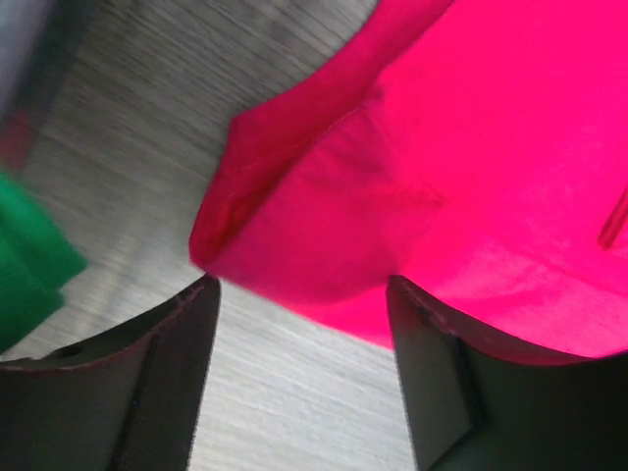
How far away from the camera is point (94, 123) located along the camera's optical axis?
0.435 feet

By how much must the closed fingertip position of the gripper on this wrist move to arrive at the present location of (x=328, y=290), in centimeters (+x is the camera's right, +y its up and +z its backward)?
(0.9, -0.3, -0.2)

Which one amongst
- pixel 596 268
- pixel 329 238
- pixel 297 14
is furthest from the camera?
pixel 596 268

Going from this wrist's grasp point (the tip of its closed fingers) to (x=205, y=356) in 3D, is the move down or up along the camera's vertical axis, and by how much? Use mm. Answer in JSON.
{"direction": "down", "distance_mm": 21}

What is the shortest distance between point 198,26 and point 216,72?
14 mm

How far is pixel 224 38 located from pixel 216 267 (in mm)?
78

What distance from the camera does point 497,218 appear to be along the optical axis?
0.503ft

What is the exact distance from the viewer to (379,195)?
14.1 centimetres

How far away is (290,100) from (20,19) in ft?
0.270

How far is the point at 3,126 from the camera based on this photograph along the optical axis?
0.127 meters

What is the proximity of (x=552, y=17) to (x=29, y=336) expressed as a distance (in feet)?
0.786

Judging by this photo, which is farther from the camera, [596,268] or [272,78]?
[596,268]

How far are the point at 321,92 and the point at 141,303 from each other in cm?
11.5

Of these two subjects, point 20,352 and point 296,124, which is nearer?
point 296,124

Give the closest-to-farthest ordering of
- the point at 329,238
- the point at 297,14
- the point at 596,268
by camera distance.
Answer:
the point at 297,14, the point at 329,238, the point at 596,268

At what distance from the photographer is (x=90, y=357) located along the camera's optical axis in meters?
0.072

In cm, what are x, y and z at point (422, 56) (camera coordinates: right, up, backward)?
(3.5, 6.0, -12.6)

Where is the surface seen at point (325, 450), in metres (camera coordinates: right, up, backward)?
(0.006, -0.121, -0.218)

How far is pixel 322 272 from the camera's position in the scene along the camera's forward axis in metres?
0.149

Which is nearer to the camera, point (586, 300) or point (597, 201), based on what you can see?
point (597, 201)

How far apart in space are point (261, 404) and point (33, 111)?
16.1cm

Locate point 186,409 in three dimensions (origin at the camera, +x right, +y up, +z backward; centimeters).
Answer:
(-3.6, -4.8, -10.7)

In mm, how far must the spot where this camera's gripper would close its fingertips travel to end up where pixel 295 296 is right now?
7

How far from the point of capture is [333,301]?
6.08 inches

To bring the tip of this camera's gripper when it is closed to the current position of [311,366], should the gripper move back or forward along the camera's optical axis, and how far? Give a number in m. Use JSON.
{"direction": "forward", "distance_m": 0.040}

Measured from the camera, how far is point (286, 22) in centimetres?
12.5

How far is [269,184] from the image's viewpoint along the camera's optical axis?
0.446 ft
